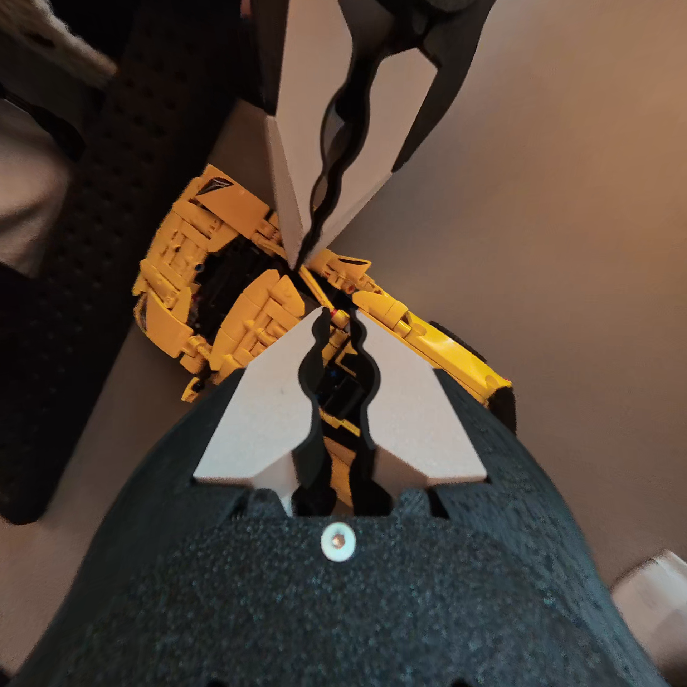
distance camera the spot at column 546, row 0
0.183 m
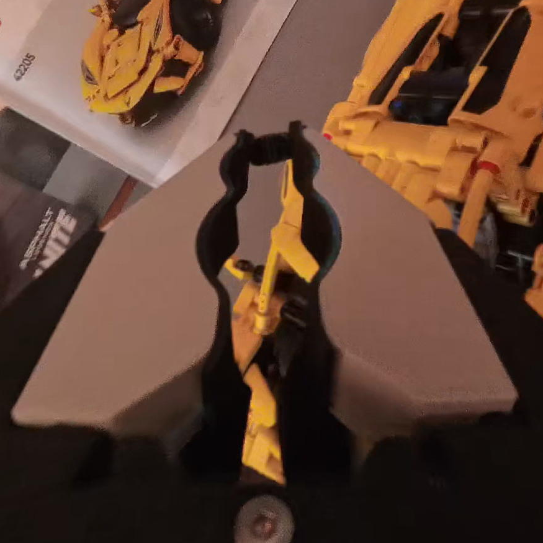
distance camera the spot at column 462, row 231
0.137 m
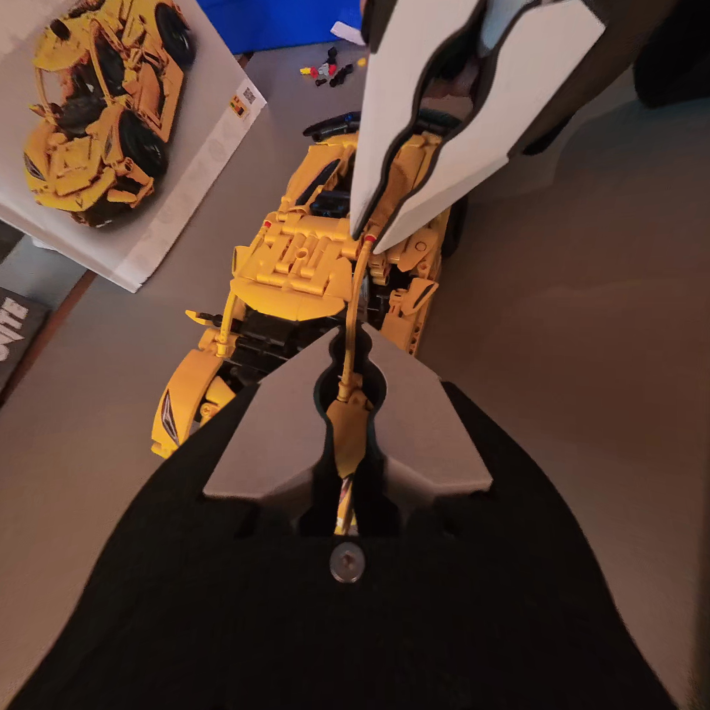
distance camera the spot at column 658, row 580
0.131 m
